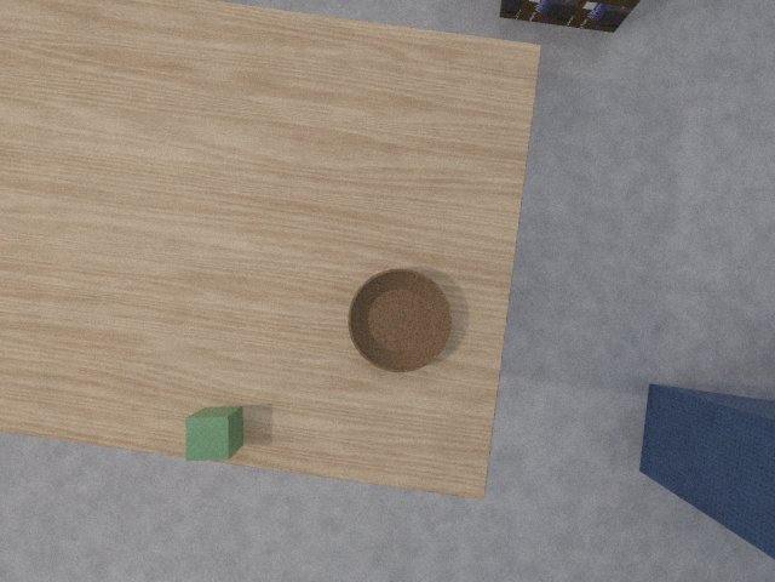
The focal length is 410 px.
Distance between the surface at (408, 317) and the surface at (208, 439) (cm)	31.7
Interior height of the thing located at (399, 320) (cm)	2.8
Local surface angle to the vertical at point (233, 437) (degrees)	2
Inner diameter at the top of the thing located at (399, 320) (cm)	13.8
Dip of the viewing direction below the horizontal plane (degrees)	88
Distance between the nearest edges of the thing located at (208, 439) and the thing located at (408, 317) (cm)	19.0
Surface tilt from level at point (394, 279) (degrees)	49
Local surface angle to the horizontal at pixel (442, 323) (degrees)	50
